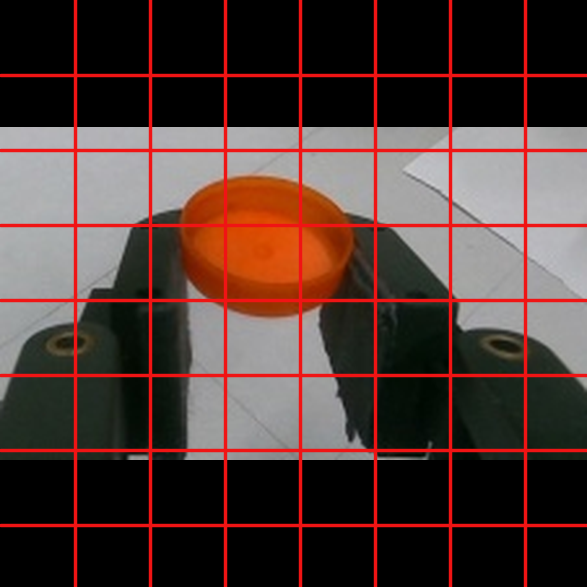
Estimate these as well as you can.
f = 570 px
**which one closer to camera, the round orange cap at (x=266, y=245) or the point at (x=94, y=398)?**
The point at (x=94, y=398).

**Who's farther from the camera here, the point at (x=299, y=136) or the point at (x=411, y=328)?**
The point at (x=299, y=136).

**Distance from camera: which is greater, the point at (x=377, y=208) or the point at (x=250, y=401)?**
The point at (x=377, y=208).

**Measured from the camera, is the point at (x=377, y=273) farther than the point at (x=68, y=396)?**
Yes.

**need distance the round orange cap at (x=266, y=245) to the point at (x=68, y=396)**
About 5.3 centimeters.

